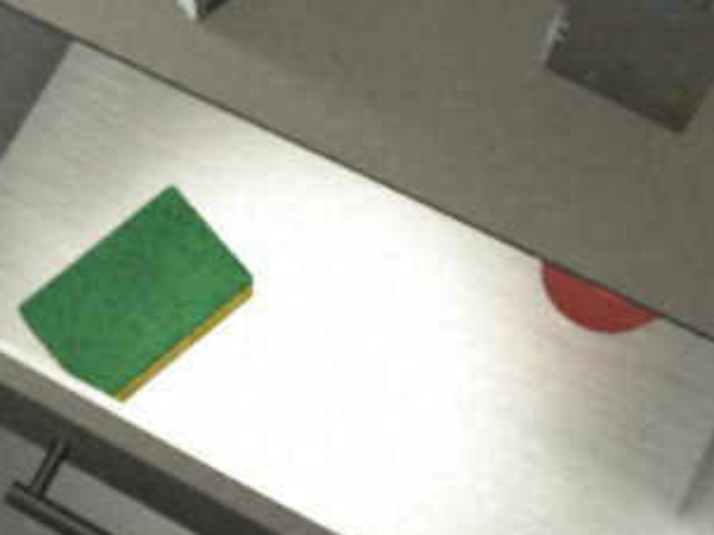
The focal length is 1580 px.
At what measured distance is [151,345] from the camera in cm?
75.2

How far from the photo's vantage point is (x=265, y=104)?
65.2 centimetres

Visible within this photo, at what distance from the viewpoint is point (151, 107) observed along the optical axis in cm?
82.4

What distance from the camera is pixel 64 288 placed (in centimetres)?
75.9

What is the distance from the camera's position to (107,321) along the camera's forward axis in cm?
75.5

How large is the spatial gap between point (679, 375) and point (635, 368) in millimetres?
21

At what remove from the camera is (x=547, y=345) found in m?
0.794

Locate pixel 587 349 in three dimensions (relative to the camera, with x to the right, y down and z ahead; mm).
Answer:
(110, 39, 794)

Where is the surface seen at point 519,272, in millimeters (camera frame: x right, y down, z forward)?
(79, 2, 804)

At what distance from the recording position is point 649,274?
0.636 metres

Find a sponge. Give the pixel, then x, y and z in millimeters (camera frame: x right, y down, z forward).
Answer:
[140,298], at (-104, 15, 759)

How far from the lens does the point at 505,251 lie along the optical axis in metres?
0.807
